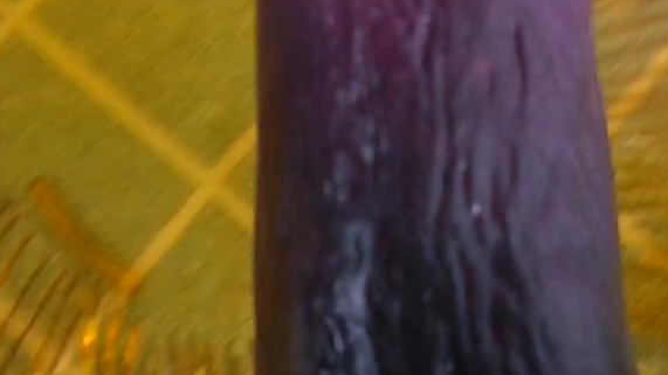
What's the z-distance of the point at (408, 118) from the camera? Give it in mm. 98 mm
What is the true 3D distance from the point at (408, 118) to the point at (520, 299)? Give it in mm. 20 mm
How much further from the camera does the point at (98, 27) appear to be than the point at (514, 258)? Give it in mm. 110 mm
